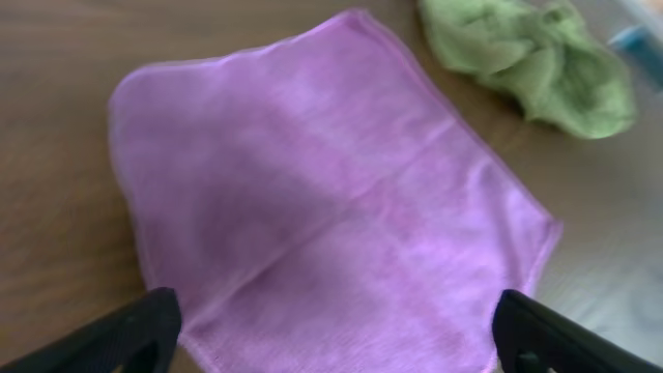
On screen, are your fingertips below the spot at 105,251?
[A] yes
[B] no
A
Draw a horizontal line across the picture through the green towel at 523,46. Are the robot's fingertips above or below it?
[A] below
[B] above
A
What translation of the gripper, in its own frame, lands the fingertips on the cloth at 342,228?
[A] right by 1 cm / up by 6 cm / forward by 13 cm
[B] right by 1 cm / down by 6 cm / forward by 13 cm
B
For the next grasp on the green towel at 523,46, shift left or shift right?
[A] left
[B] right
B
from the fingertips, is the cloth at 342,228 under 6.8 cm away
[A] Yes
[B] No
B
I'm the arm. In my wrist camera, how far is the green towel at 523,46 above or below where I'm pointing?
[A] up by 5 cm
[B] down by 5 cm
A
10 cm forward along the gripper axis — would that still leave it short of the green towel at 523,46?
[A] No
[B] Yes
B
